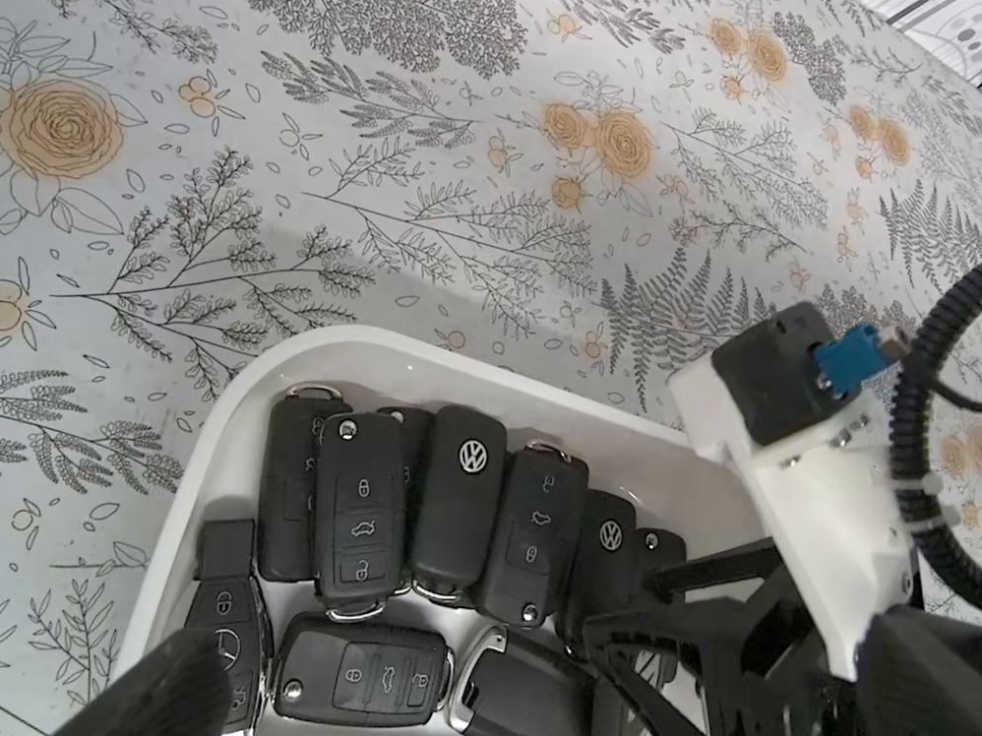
<question>Work out where to send the fingers, relative to themselves, to reach the black car key @ column 359, row 675.</question>
<answer>2.6 in to the left, 6.0 in down and 3.9 in forward, gripper frame.</answer>
